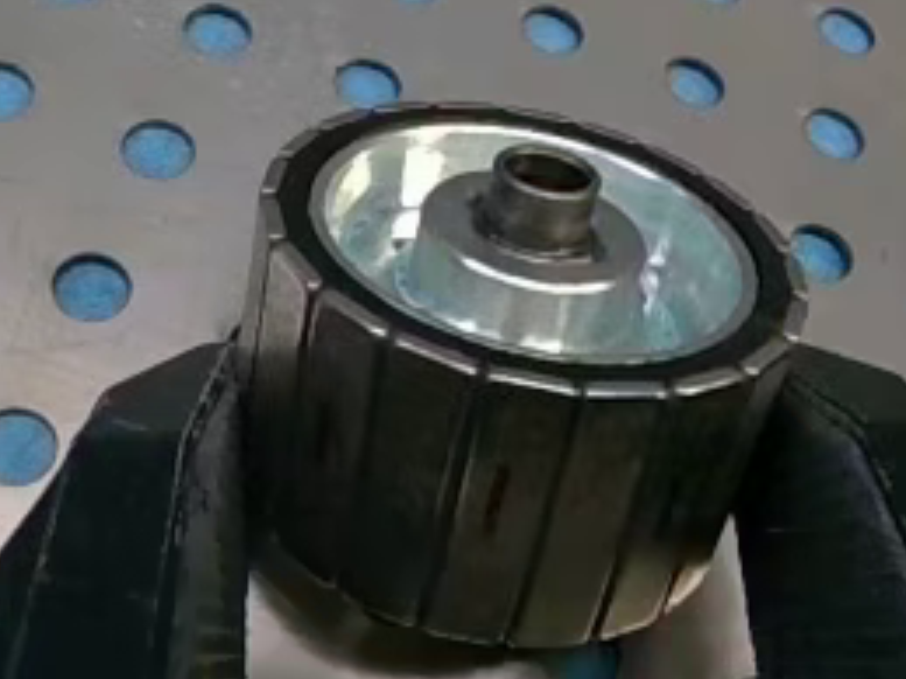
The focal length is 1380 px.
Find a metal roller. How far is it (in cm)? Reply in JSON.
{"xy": [519, 362], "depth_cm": 8.4}
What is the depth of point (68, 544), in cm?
7.3
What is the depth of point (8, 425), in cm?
11.2
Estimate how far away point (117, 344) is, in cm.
11.7
